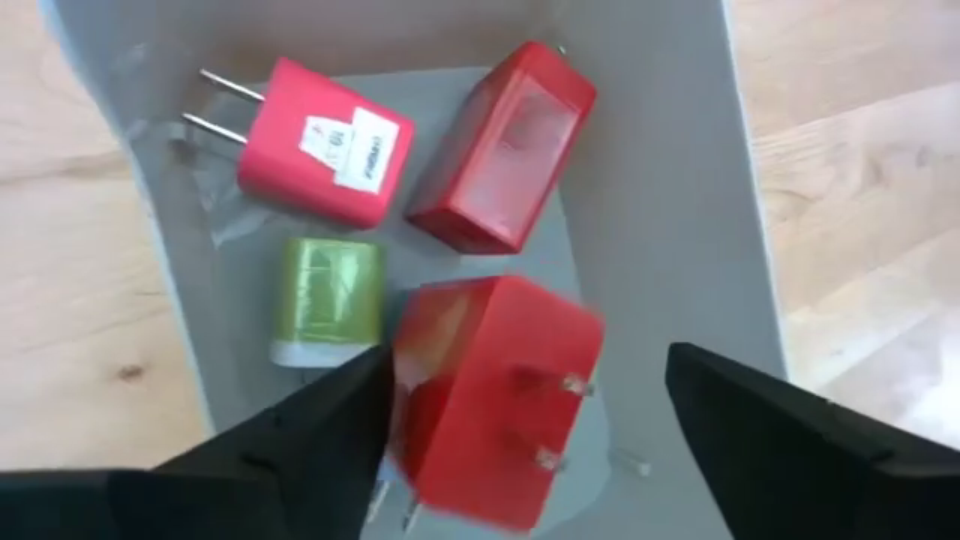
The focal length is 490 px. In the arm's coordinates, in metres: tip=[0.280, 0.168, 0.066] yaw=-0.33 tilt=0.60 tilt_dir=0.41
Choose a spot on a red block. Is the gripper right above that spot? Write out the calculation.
Red block: pixel (501, 156)
Spot straight below the gripper: (528, 359)
Offset right in the image: about 0.003 m
Offset up in the image: about 0.052 m
Image right, in the arm's axes = (cos(yaw), sin(yaw)) = (cos(-0.33), sin(-0.33)) = (0.946, -0.324)
Image up, in the arm's axes = (-sin(yaw), cos(yaw)) = (0.324, 0.946)
Move = offset right * image right + offset up * image up = 0.003 * (0.946, -0.324) + 0.052 * (0.324, 0.946) = (0.020, 0.048) m
New position = tip + move = (0.280, 0.168) + (0.020, 0.048) = (0.300, 0.216) m
Distance to move = sqrt(0.020^2 + 0.048^2) = 0.052 m
Lined up (within 0.02 m)? 0.052 >= 0.02, so no
